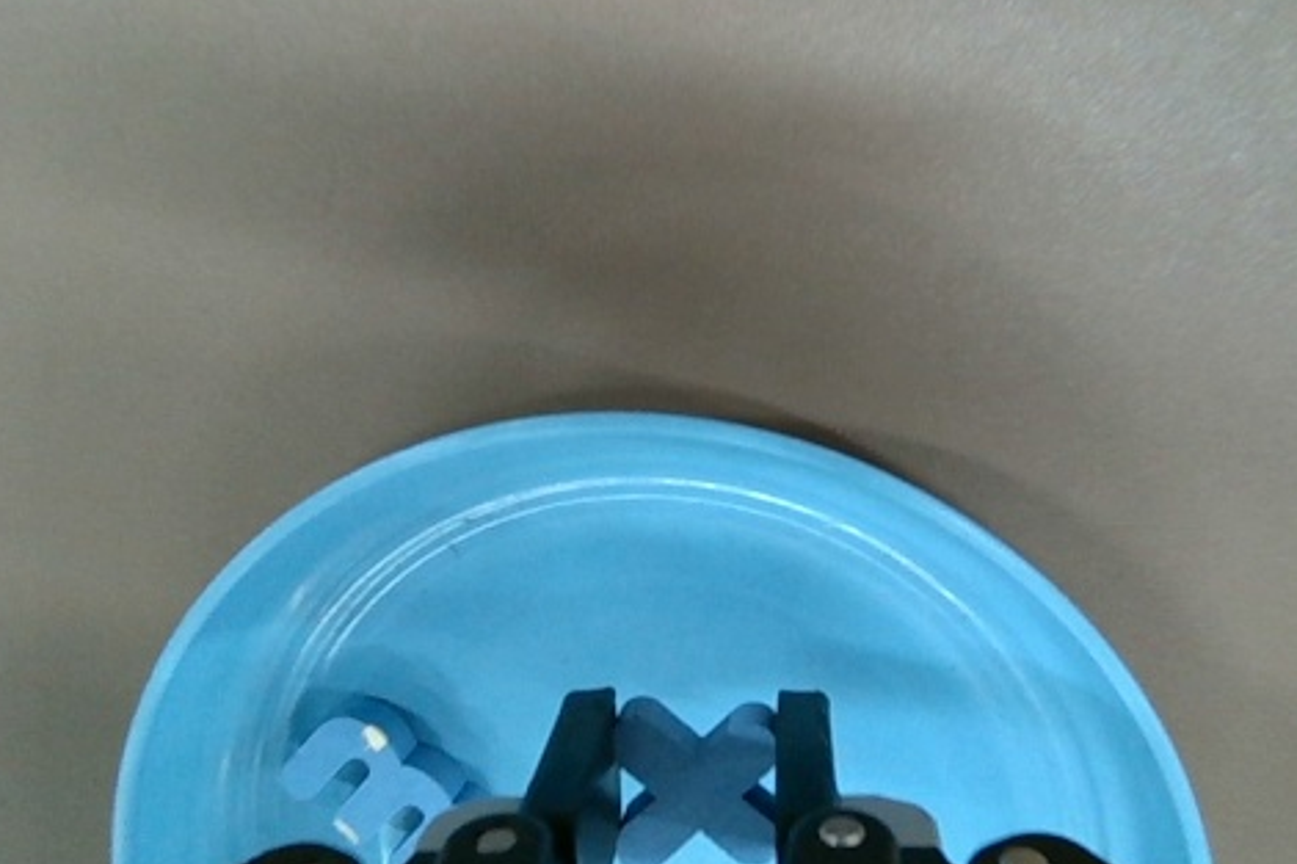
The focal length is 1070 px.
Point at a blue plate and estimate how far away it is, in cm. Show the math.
Location: (707, 567)
Edges: (155, 670), (1127, 670)
Size in the image = 1127 - 155 = 972 px
Actual size ≈ 16.5 cm
Depth = focal length × actual size / size in the image = 1070 × 16.5 / 972 = 18.2 cm
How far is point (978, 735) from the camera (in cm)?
19.5
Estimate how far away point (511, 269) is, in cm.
18.9
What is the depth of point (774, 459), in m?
0.174
